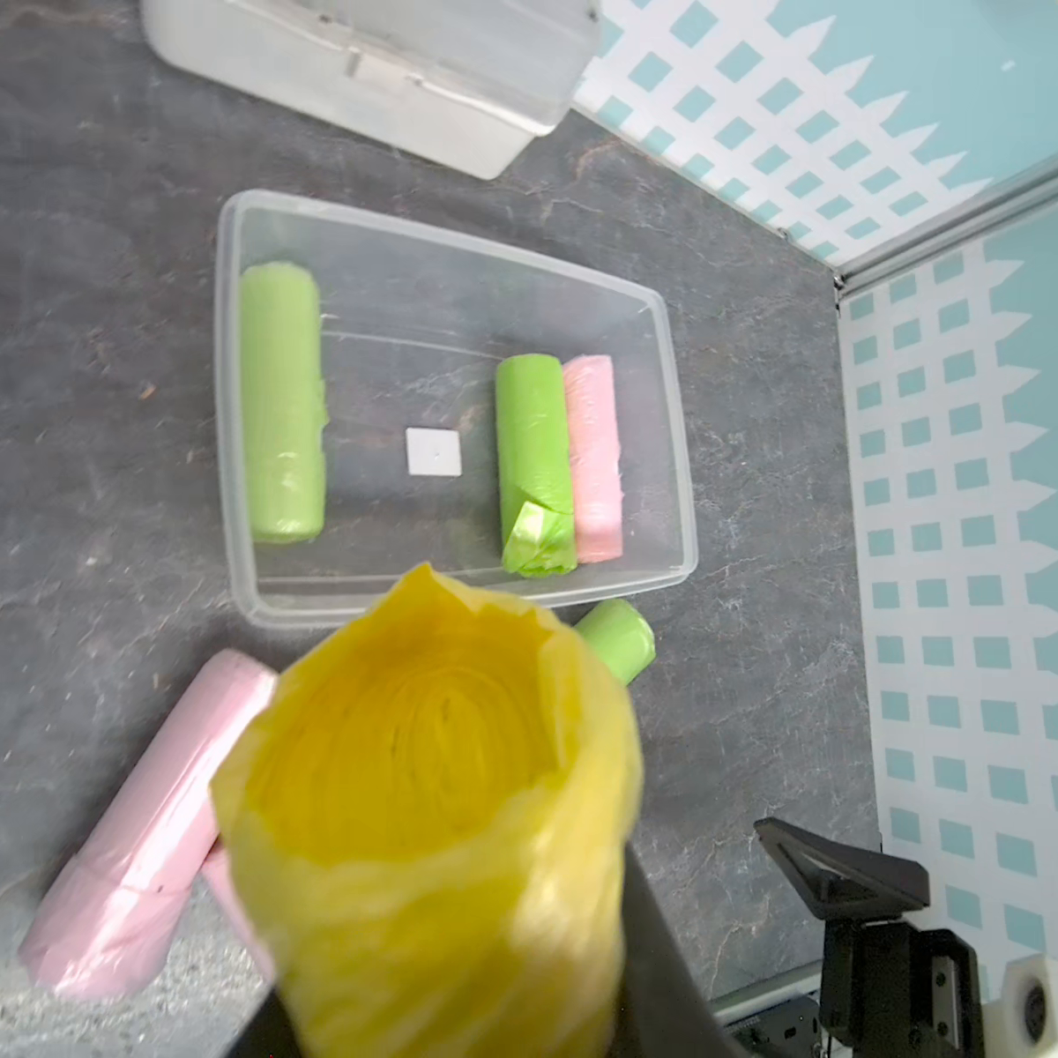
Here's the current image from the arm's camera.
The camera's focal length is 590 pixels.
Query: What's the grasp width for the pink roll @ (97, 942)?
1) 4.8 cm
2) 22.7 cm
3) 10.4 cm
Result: 1)
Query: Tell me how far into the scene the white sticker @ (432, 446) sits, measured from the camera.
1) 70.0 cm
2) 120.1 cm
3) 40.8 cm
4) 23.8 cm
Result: 3)
